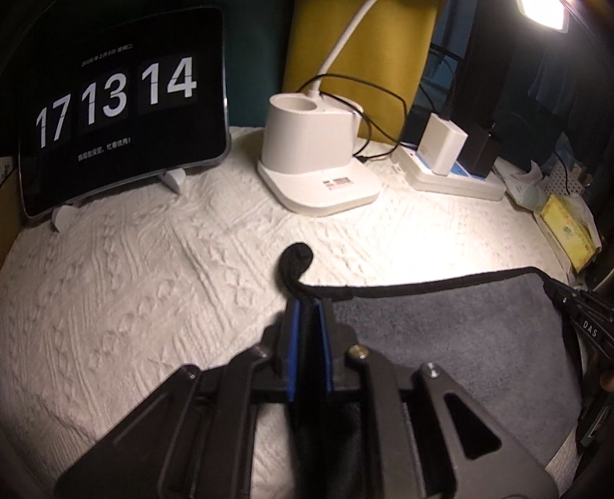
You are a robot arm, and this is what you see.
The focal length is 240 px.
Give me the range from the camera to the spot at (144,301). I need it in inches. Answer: approx. 4.6 in
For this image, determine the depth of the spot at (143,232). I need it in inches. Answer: approx. 5.8 in
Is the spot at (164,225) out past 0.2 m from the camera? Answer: no
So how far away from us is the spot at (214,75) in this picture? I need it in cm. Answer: approx. 16.6 cm
